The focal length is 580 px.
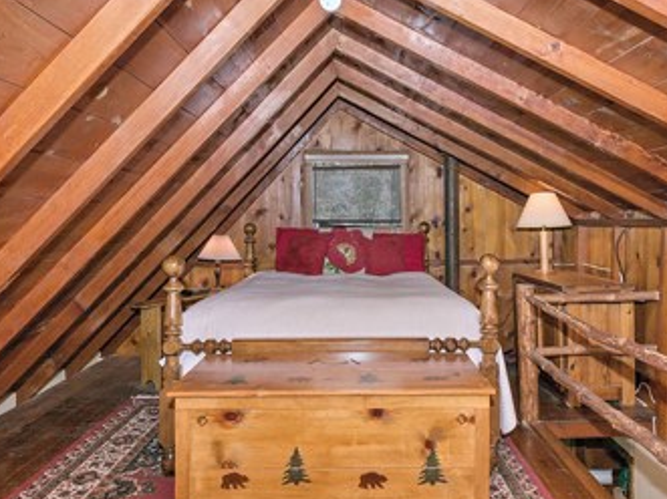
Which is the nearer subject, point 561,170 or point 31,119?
point 31,119

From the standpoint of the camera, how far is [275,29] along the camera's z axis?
8.71ft

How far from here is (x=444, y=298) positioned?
3007mm

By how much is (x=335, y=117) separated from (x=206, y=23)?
2948mm

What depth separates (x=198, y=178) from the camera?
310 cm

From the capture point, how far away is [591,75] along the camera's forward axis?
2.01 m

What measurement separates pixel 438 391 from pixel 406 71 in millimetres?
1907

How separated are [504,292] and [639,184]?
1.97 meters

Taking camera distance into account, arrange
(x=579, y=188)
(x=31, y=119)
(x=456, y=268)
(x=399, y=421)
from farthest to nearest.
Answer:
(x=456, y=268), (x=579, y=188), (x=399, y=421), (x=31, y=119)

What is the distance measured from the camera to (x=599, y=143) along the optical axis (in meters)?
2.59

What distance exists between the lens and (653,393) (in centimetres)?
337

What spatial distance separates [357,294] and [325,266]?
1011 millimetres

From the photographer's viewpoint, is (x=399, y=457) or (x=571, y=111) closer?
(x=399, y=457)

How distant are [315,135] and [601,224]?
7.97 feet

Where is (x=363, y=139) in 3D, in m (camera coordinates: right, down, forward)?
(0.27, -0.97, 5.04)

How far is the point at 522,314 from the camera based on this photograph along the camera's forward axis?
332 centimetres

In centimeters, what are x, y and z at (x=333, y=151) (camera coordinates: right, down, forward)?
(1, -86, 499)

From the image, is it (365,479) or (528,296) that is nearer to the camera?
(365,479)

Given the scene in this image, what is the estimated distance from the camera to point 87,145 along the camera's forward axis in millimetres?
2060

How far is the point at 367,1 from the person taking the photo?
267cm

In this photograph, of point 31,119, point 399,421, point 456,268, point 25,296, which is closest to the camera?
point 31,119

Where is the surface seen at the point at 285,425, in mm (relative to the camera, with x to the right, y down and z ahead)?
(-164, 613, 2086)

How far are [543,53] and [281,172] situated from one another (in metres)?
3.27
